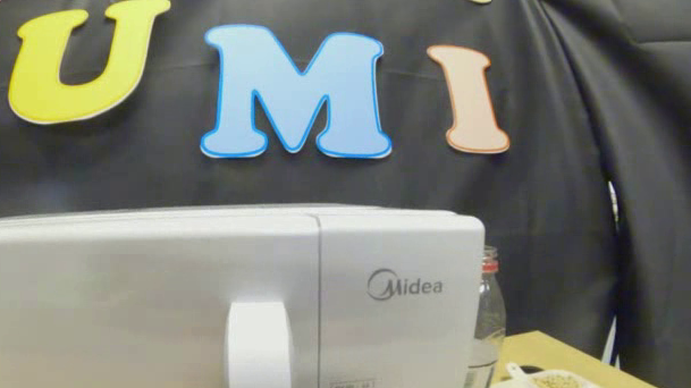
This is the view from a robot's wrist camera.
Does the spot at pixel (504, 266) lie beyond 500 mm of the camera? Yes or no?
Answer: Yes.
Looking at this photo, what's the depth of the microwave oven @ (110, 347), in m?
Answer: 0.118 m.
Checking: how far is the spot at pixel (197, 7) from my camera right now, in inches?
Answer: 25.1 in.
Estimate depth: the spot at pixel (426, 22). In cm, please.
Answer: 80.1 cm.
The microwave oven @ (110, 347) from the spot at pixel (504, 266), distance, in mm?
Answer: 768 mm.
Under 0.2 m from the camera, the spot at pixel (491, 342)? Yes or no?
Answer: No.
